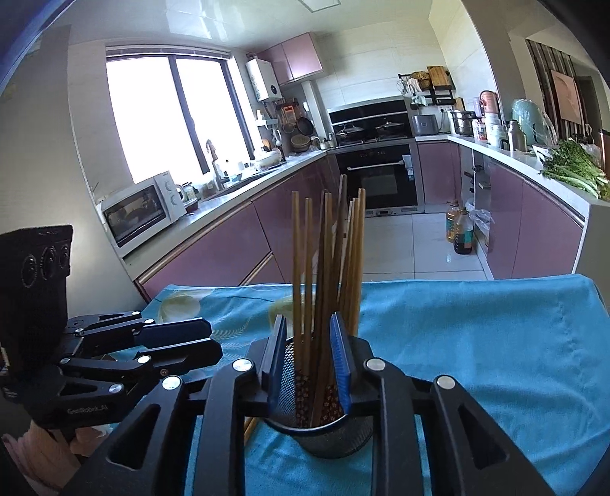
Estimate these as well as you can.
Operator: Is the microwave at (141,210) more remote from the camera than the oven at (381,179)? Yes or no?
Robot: no
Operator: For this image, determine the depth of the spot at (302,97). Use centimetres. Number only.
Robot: 227.9
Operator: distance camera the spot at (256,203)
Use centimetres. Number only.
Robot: 117.9
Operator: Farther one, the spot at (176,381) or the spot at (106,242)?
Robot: spot at (106,242)
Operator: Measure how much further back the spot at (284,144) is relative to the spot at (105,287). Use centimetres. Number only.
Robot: 190.6
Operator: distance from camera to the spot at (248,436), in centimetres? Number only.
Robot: 19.4
